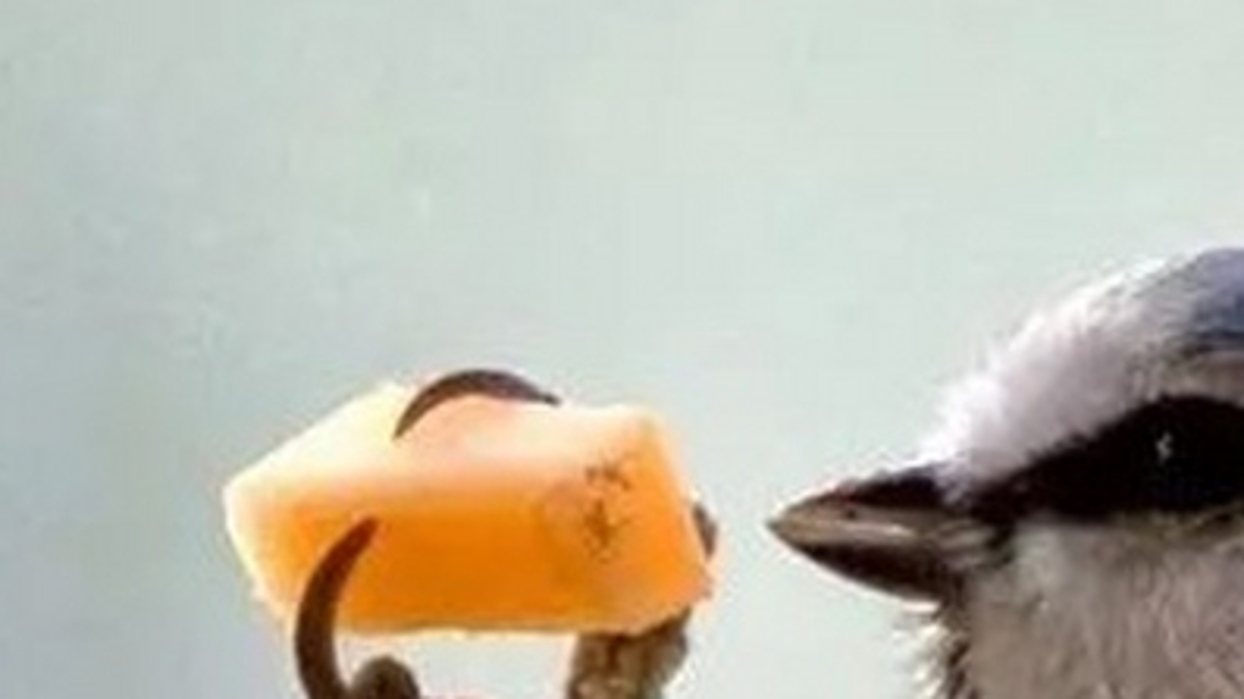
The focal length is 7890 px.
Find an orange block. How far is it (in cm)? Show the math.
Pixel: (477, 518)
Edge pixels: (220, 503), (706, 531)
Apparent size = √((706 − 220)² + (531 − 503)²) = 487 px
True size ≈ 1.4 cm
Distance from the camera = focal length × true size ÷ apparent size = 7890 × 1.4 ÷ 487 = 22.7 cm
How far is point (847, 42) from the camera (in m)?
0.285
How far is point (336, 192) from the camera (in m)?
0.289
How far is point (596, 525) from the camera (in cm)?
22.7
